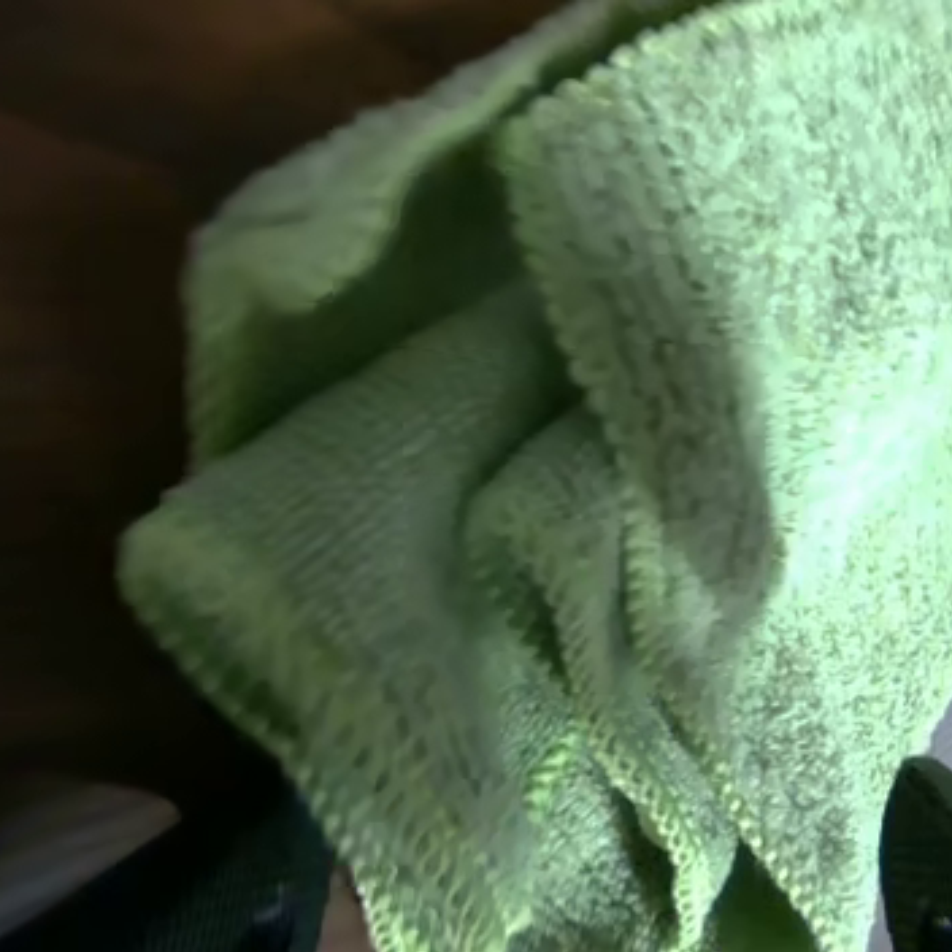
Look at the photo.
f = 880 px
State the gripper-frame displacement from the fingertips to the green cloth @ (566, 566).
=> Left: 0.2 centimetres, up: 3.1 centimetres, back: 0.3 centimetres.
